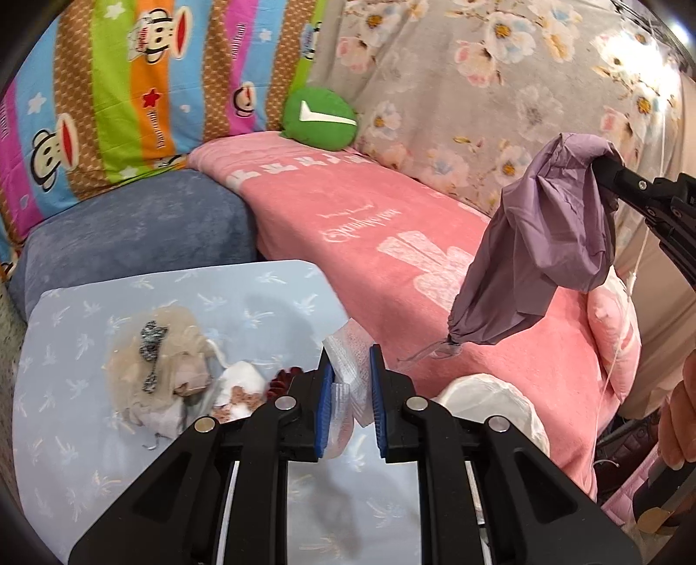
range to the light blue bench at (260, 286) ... 0.460m.
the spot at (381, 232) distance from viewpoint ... 0.627m.
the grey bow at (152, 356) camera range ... 0.241m.
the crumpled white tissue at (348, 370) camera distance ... 0.110m.
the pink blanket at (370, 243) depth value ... 0.574m.
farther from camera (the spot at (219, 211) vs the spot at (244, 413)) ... The spot at (219, 211).
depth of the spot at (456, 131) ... 0.832m.
